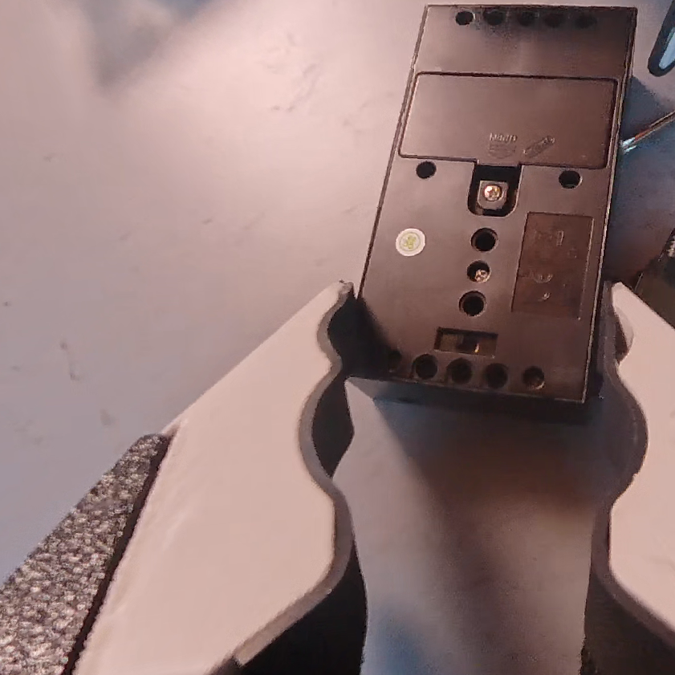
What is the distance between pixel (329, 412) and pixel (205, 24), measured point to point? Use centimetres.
18.0
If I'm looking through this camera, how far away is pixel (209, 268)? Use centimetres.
20.4
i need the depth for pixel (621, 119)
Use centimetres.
14.5
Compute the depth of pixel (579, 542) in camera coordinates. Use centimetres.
14.0
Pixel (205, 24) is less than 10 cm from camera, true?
No.
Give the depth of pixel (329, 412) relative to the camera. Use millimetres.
106
